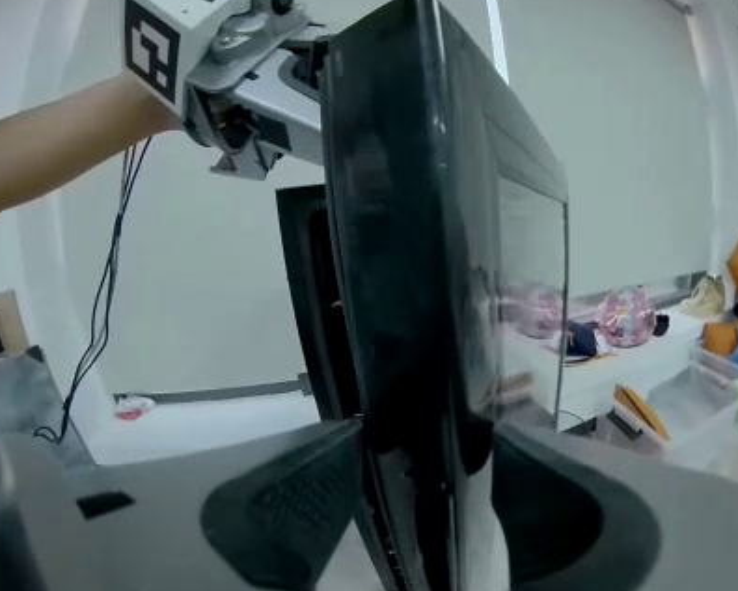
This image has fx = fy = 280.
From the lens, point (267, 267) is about 96.1 centimetres away.
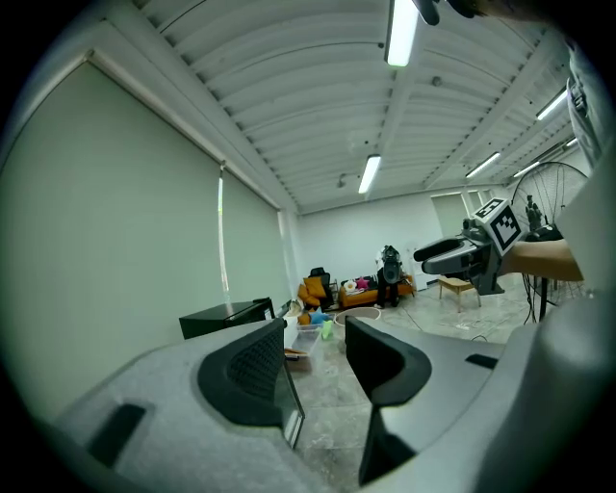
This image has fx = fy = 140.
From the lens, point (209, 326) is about 52.6 centimetres away.
